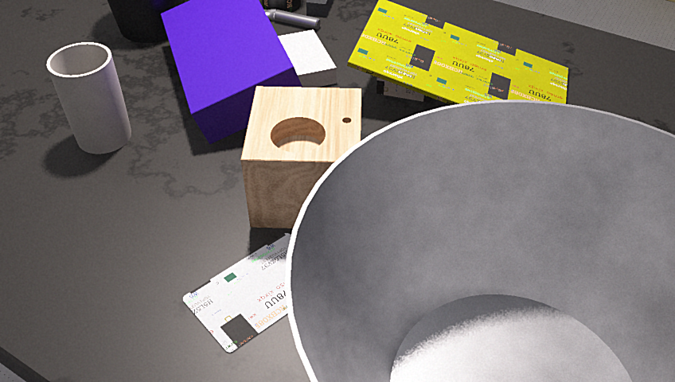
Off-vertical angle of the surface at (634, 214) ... 23 deg
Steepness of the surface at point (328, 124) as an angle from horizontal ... 1 deg
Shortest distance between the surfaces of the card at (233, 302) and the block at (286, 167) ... 0.5 cm
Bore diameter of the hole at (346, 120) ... 0.6 cm
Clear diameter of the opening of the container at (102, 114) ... 4.1 cm
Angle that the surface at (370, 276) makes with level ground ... 63 deg
